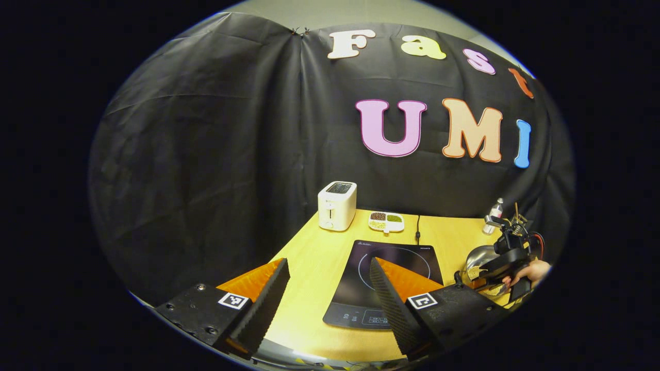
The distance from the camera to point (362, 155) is 75.6 centimetres.
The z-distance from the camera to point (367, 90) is 64.1 centimetres.
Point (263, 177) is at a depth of 77.7 centimetres.
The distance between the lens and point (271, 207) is 86.7 centimetres.
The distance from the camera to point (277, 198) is 87.8 centimetres.
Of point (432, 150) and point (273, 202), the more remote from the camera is point (273, 202).
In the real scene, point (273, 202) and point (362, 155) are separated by 55.0 centimetres, point to point.
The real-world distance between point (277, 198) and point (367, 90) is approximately 79.2 centimetres.
